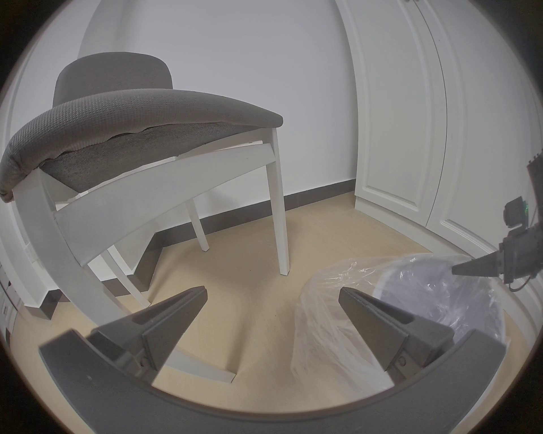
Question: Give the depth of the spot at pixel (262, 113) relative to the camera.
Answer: 0.177 metres

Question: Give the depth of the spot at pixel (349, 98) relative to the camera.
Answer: 0.682 metres

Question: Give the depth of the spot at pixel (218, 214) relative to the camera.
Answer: 0.706 metres

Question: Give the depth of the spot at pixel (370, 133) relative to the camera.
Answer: 0.524 metres

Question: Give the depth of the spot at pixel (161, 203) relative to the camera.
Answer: 0.096 metres

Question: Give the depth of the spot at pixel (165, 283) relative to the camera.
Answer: 0.448 metres

